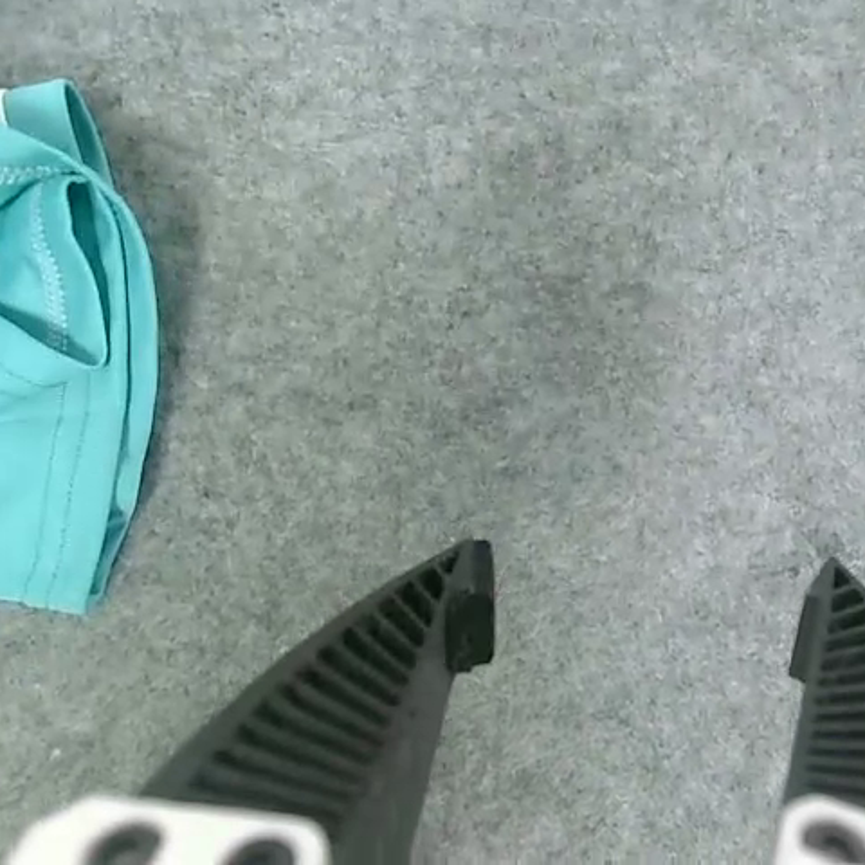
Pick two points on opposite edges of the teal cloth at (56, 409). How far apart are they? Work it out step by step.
True size ≈ 16.5 cm
Edge pixels: (56, 81), (56, 608)
Apparent size = 608 - 81 = 527 px
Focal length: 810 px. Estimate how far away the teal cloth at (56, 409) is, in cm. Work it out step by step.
Depth = focal length * true size / apparent size = 810 * 16.5 / 527 = 25.4 cm
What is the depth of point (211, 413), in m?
0.277
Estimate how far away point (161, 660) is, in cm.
25.7
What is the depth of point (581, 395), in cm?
31.4
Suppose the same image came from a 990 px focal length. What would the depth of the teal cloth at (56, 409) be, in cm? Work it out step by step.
Depth = focal length * true size / apparent size = 990 * 16.5 / 527 = 31.0 cm
